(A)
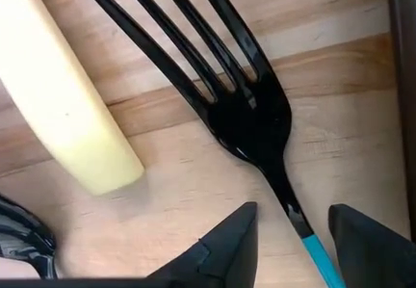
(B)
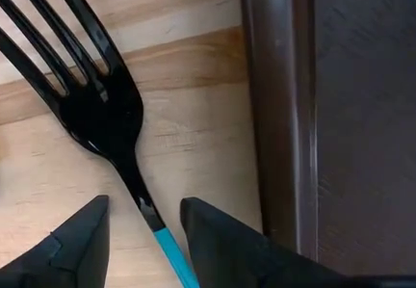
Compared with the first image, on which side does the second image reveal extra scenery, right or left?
right
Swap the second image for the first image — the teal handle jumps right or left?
right
